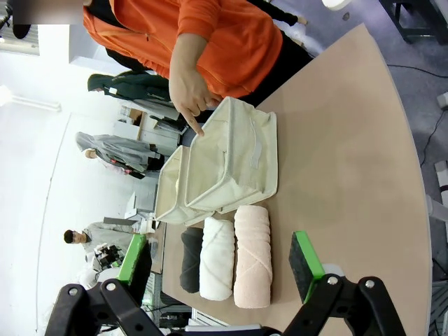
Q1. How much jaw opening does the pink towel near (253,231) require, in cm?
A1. 6.8 cm, roughly.

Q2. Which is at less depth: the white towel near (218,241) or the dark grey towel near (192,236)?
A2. The white towel is closer.

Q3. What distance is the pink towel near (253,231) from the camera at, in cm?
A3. The depth is 51.2 cm.

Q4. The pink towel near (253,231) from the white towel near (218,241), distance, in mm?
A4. About 148 mm apart.

